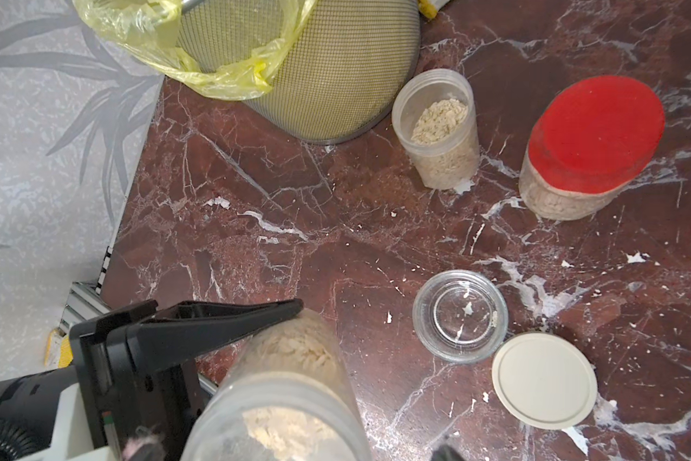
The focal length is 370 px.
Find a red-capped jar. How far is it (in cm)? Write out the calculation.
Position in the image: (593, 134)
Edge pixels: (548, 106), (626, 184)
Apparent span = sqrt((626 - 548)^2 + (184 - 106)^2) = 110 px
Real span: about 7.1 cm
Distance = focal length * real span / apparent span = 370 * 7.1 / 110 = 23.9 cm
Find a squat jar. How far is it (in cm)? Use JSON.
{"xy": [459, 316], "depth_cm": 38.7}
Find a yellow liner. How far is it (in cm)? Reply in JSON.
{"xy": [291, 38], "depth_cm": 26.8}
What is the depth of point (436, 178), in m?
0.371
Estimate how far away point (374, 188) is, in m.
0.448
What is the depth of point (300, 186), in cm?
50.0
